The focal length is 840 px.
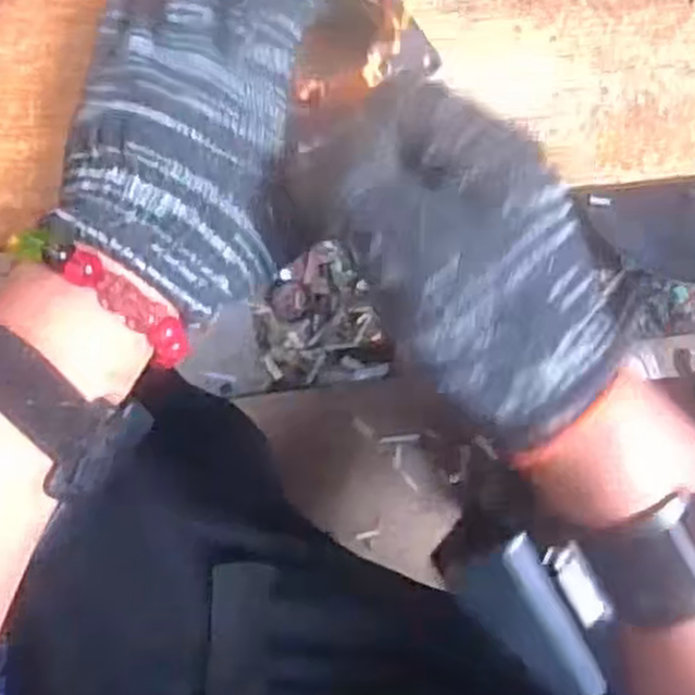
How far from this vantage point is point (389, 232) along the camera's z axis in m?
0.252

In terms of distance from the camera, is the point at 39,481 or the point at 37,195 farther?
the point at 37,195

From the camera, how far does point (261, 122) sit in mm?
293

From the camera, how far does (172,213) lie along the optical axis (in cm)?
29.7

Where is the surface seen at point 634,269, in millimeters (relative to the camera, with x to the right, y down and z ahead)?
(354, -100, 1015)

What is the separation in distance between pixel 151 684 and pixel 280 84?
325mm

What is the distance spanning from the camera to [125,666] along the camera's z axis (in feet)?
1.530

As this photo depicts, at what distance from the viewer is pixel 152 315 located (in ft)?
0.969

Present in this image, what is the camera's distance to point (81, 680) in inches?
18.26

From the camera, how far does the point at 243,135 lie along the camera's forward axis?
0.292 metres

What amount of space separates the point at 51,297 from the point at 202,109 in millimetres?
82

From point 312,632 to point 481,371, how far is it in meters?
0.241

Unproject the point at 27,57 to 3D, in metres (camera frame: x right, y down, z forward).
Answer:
(-0.138, -0.128, 0.363)

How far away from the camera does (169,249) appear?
298mm

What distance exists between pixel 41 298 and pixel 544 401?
6.70 inches

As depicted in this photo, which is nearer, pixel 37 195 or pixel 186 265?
pixel 186 265

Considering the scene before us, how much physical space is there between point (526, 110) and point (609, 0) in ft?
0.214

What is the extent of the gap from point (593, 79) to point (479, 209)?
0.457 feet

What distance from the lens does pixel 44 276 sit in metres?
0.297

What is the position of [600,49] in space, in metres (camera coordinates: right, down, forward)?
(0.110, -0.131, 0.350)
